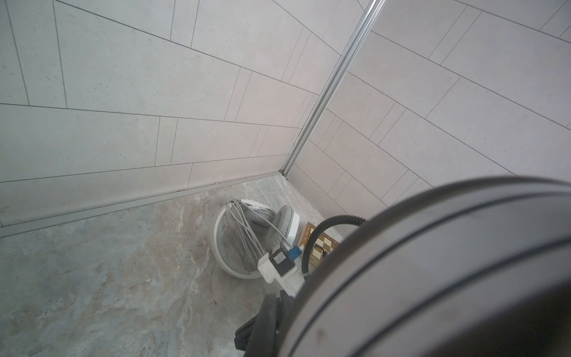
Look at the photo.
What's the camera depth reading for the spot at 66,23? 10 inches.
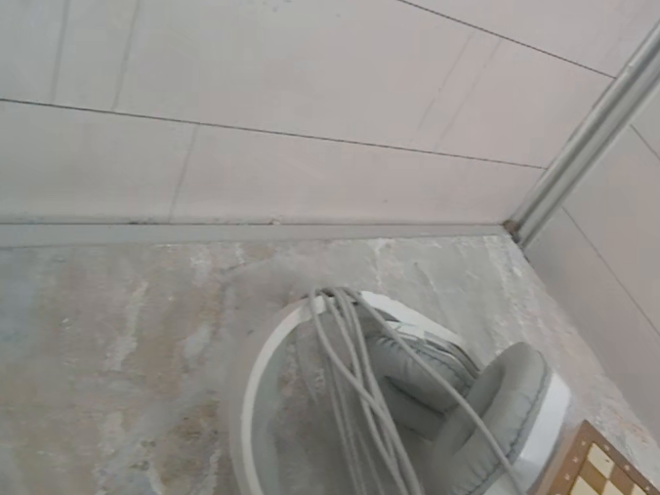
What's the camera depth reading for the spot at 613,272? 30 inches.
